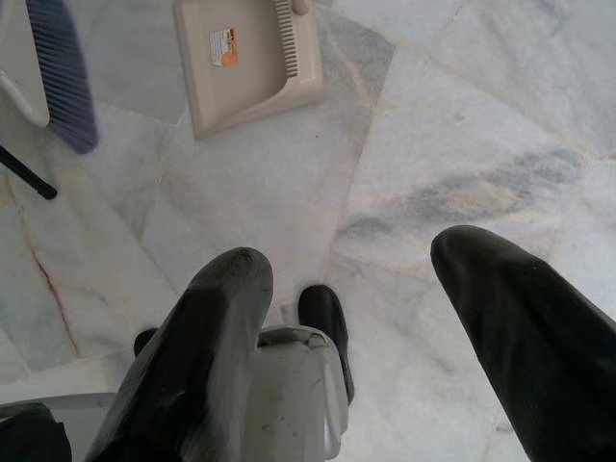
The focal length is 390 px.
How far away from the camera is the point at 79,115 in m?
0.675

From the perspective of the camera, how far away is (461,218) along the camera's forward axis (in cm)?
62.3

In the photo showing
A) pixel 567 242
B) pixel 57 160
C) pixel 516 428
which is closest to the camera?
pixel 516 428

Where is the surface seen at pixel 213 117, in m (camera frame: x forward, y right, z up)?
(0.663, -0.162, 0.188)

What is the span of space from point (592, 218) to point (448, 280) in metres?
0.652

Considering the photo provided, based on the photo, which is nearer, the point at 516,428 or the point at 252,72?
the point at 516,428

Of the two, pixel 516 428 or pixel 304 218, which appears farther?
pixel 304 218

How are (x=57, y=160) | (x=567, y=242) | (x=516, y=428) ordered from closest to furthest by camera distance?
(x=516, y=428) → (x=567, y=242) → (x=57, y=160)

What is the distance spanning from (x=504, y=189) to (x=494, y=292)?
2.015 ft

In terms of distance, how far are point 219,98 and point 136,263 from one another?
0.321 meters

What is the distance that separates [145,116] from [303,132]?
28.5cm

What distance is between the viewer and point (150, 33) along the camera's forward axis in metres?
0.689

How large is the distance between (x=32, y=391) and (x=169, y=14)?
0.716m

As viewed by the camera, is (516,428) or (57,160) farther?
(57,160)

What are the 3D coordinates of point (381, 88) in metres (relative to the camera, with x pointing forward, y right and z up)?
(0.638, 0.120, 0.230)

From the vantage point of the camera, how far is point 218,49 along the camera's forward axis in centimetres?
66.1

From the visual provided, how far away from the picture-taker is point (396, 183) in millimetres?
633

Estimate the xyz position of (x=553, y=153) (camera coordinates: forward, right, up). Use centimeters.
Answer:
(61.2, 38.7, 11.8)

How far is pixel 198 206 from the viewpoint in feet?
2.201

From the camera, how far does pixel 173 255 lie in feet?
2.211

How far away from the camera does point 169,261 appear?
2.212ft

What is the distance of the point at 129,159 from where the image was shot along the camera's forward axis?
0.690 meters

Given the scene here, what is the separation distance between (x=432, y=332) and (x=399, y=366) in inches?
2.97
